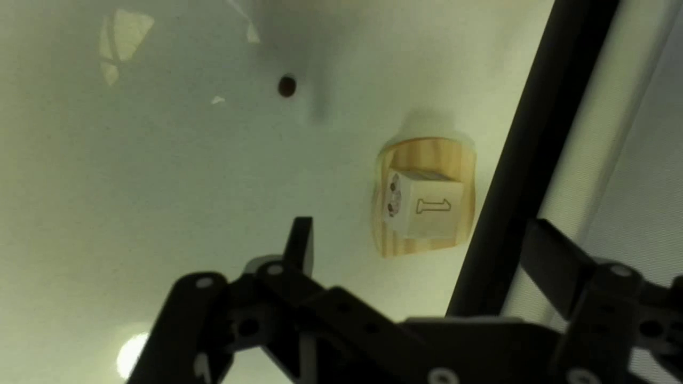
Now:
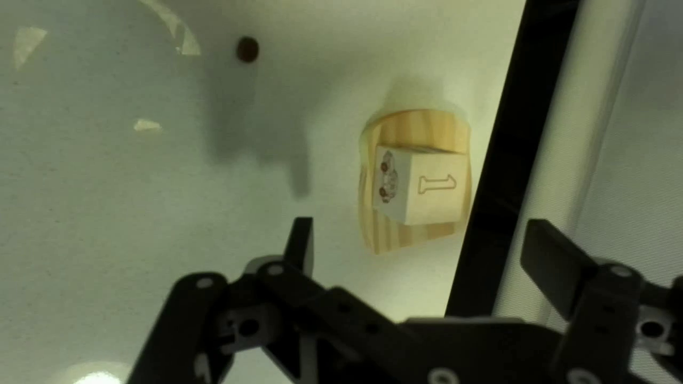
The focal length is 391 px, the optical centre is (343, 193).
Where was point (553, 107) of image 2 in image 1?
[568, 137]
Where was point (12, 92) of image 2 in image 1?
[114, 116]
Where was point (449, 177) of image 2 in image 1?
[445, 201]
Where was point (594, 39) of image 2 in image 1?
[611, 77]
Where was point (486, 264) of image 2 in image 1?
[490, 276]
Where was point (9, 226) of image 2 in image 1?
[103, 212]
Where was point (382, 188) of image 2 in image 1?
[390, 204]
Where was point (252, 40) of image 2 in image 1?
[290, 79]
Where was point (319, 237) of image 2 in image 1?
[335, 239]
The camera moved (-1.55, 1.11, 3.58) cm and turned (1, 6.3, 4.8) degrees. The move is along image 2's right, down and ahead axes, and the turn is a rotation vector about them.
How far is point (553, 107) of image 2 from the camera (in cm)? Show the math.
In image 1: (568, 137)
Lens distortion: small
With the camera's turn undone = (568, 137) rotated by (-1, -6.3, -4.8) degrees = (509, 131)
Disparity in x = 509 - 553 = -44 px
Pixels from centre = 509 - 343 = 166 px
Depth = (focal length * move right - pixels from centre * move ahead) / disparity = (391 * (-1.55) - 166 * 3.58) / (-44) = (-606.05 - 594.28) / (-44) = -1200.33 / (-44) = 27.3 cm
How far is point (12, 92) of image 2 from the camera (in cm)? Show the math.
In image 1: (114, 116)
Lens distortion: small
With the camera's turn undone = (114, 116) rotated by (-1, -6.3, -4.8) degrees = (47, 140)
Disparity in y = 140 - 92 = 48 px
Pixels from centre = 140 - 193 = -53 px
Depth = (focal length * move down - pixels from centre * move ahead) / disparity = (391 * 1.11 - (-53) * 3.58) / 48 = (434.01 - (-189.74)) / 48 = 623.75 / 48 = 13.0 cm
